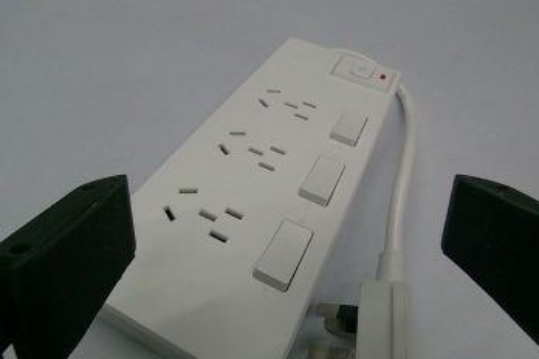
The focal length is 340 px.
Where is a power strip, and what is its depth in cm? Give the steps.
Location: (264, 201)
Endpoints: (163, 165), (335, 236)
Apparent size = sqrt((335 - 163)^2 + (236 - 165)^2) = 186 px
True size ≈ 8.5 cm
Depth = focal length * true size / apparent size = 340 * 8.5 / 186 = 15.5 cm
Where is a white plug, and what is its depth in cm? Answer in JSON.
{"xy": [370, 328], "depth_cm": 11.1}
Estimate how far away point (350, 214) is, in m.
0.181
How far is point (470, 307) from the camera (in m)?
0.153
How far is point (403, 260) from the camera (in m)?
0.136
